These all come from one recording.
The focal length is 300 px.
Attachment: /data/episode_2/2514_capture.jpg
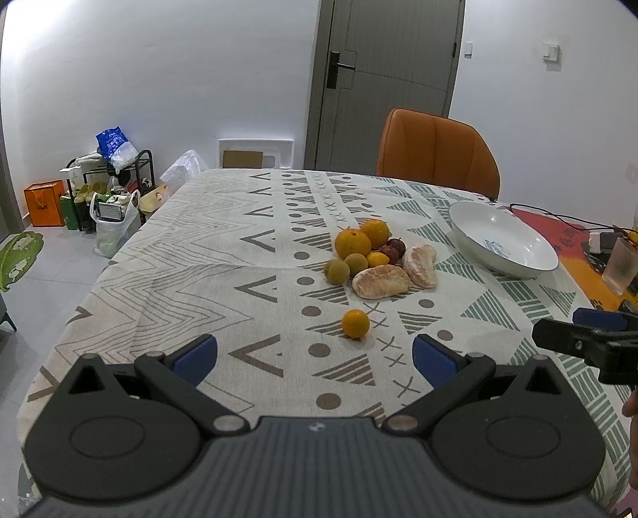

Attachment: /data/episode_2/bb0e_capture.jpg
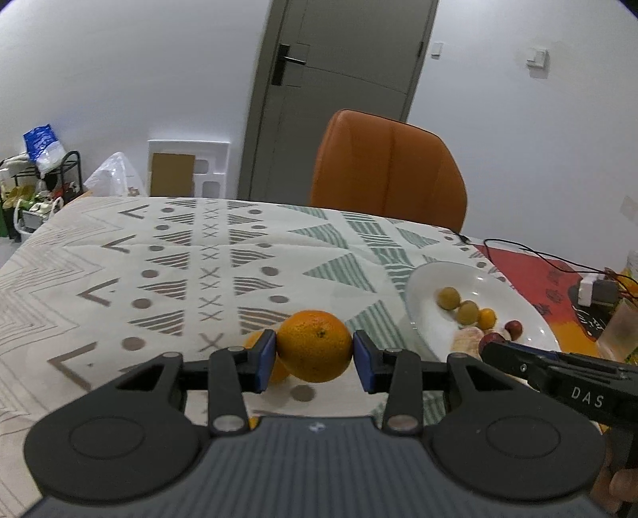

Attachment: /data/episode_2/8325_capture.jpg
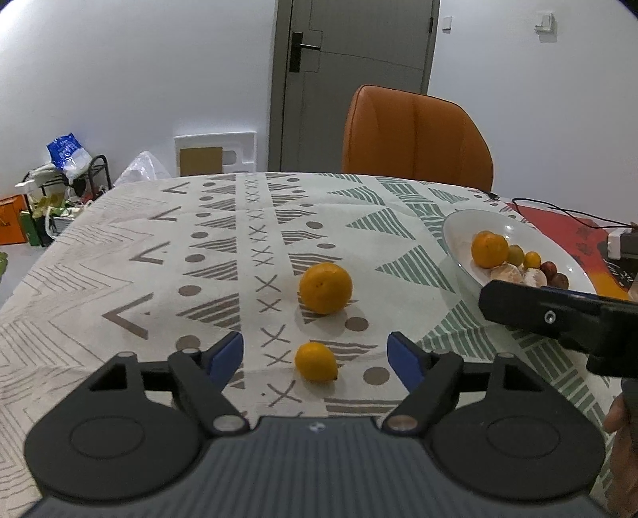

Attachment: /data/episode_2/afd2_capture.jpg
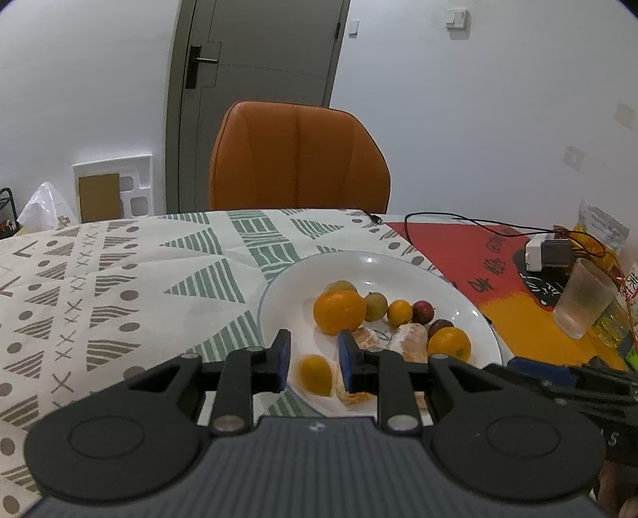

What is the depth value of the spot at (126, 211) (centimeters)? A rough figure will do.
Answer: 134cm
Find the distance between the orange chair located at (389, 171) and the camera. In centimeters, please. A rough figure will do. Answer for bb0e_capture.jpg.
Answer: 74cm
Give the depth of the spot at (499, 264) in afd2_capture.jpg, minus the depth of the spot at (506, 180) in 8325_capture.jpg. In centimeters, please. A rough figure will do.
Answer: -54cm
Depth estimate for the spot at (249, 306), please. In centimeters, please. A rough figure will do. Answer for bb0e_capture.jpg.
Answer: 25cm
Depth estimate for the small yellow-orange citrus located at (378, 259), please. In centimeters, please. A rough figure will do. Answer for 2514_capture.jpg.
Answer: 33cm
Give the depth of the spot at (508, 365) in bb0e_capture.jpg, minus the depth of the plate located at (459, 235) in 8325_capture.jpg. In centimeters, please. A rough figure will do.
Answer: -15cm
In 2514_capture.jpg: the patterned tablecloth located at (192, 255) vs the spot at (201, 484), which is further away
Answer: The patterned tablecloth located at (192, 255)
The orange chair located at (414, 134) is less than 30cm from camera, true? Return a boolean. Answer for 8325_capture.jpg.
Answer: False
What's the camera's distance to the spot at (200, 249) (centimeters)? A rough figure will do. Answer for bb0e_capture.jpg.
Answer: 31cm
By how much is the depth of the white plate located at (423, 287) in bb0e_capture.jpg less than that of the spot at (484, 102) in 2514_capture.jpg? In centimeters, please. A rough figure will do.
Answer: 94cm
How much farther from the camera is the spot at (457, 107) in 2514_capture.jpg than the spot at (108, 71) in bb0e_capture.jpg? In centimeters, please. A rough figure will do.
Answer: 49cm
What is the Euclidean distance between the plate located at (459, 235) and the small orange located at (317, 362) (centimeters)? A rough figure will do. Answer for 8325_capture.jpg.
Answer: 22cm
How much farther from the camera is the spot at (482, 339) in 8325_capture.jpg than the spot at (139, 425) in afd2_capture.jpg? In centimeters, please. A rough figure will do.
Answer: 16cm
